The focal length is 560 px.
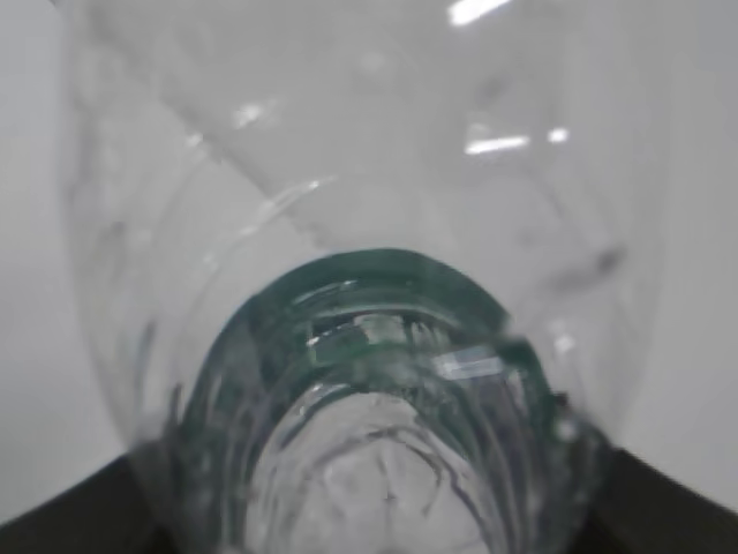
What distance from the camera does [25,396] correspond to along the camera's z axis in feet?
0.98

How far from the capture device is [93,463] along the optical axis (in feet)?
0.97

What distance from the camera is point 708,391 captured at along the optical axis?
43.5 centimetres

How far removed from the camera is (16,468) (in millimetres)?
275

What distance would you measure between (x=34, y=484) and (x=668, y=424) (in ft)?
1.45

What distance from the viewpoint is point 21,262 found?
13.89 inches

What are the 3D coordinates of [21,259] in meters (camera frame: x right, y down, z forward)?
(-0.218, 0.001, 0.355)

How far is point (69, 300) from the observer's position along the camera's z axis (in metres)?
0.35

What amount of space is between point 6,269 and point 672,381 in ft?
1.55

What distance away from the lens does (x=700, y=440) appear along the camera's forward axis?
452 millimetres

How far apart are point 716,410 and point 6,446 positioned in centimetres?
47.2

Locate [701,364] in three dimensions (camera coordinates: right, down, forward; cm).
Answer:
(24.8, 8.1, 43.0)

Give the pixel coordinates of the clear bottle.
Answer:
[369,231]

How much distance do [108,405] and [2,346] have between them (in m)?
0.07

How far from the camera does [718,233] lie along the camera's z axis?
0.39m
